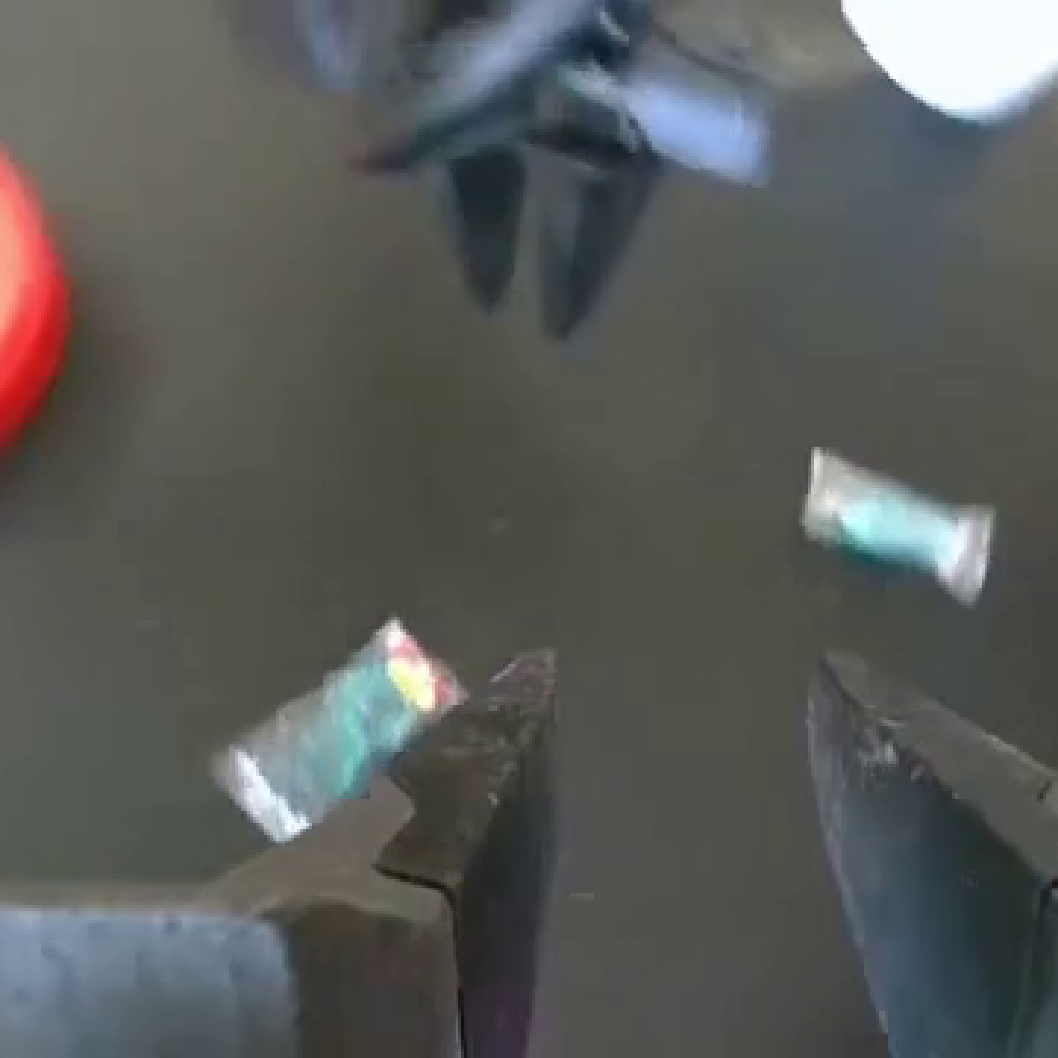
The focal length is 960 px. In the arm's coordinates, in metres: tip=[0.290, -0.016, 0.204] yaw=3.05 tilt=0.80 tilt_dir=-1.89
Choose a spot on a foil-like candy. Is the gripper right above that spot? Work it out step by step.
Foil-like candy: at (339, 724)
Where the gripper would land: (495, 873)
Error right in the picture: about -0.053 m
Error up in the picture: about 0.044 m
Picture right, in the arm's axes = (cos(yaw), sin(yaw)) = (cos(3.05), sin(3.05)) = (-0.996, 0.091)
Picture up, in the arm's axes = (-sin(yaw), cos(yaw)) = (-0.091, -0.996)
Move = error right * picture right + error up * picture up = -0.053 * (-0.996, 0.091) + 0.044 * (-0.091, -0.996) = (0.049, -0.049) m
Goal = tip + move = (0.290, -0.016) + (0.049, -0.049) = (0.339, -0.065) m
Length of the move = sqrt(0.049^2 + (-0.049)^2) = 0.069 m
Lined up (within 0.02 m)? 0.069 >= 0.02, so no
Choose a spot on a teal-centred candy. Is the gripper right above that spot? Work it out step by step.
Teal-centred candy: at (900, 530)
Where the gripper would land: (495, 873)
Error right in the picture: about 0.157 m
Error up in the picture: about 0.134 m
Picture right, in the arm's axes = (cos(yaw), sin(yaw)) = (cos(3.05), sin(3.05)) = (-0.996, 0.091)
Picture up, in the arm's axes = (-sin(yaw), cos(yaw)) = (-0.091, -0.996)
Move = error right * picture right + error up * picture up = 0.157 * (-0.996, 0.091) + 0.134 * (-0.091, -0.996) = (-0.169, -0.119) m
Goal = tip + move = (0.290, -0.016) + (-0.169, -0.119) = (0.121, -0.135) m
Length of the move = sqrt((-0.169)^2 + (-0.119)^2) = 0.207 m
Lined up (within 0.02 m)? 0.207 >= 0.02, so no
